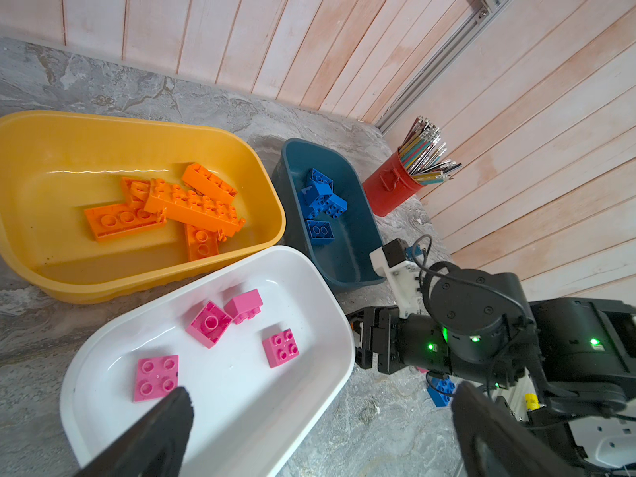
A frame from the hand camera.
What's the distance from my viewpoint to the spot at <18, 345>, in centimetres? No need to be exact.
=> About 21cm.
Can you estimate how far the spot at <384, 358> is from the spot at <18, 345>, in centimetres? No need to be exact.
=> About 32cm.
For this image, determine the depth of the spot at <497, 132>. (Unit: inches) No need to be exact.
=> About 27in.
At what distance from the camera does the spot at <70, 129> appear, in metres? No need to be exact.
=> About 0.25m.
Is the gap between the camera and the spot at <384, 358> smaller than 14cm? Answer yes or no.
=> No.
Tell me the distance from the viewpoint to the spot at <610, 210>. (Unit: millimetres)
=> About 573mm.
